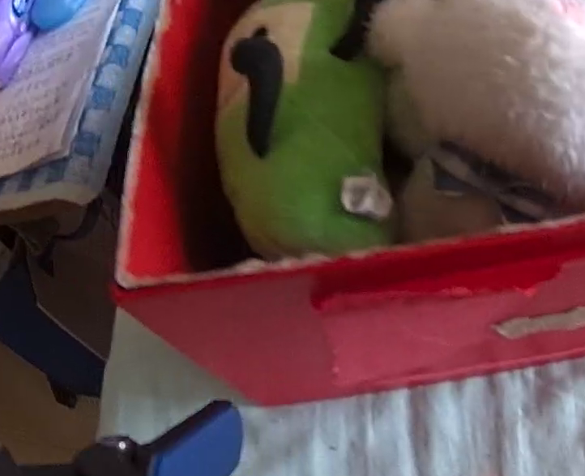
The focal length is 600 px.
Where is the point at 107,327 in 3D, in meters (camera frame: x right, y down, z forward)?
(-0.288, 0.131, 0.890)

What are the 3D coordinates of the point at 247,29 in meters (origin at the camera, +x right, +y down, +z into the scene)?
(-0.020, -0.079, 0.224)

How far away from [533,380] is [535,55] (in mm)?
152

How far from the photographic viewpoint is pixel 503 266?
14.6cm

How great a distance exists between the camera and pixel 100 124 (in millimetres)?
433

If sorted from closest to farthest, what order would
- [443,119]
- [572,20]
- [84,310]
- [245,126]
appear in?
1. [572,20]
2. [443,119]
3. [245,126]
4. [84,310]

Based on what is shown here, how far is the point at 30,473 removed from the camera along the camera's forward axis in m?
0.090

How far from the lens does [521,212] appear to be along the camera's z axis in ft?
0.556

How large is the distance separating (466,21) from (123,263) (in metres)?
0.118

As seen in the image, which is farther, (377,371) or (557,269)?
(377,371)

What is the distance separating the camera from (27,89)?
0.480 meters

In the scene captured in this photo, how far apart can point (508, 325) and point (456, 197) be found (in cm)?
4.6

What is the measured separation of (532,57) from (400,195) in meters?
0.079

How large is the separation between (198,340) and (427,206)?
3.43 inches

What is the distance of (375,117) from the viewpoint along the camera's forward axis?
20.2cm

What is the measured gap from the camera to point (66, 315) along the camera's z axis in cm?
84.9

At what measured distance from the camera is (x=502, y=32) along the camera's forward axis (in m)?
0.145

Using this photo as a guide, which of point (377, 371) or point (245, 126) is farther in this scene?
point (377, 371)

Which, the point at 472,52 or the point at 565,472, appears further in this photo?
the point at 565,472

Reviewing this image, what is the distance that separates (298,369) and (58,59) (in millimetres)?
392

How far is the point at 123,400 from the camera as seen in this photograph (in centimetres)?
29.8

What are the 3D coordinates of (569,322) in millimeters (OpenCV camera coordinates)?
(93, 29, 188)

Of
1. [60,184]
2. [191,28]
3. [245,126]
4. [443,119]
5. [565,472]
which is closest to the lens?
[443,119]
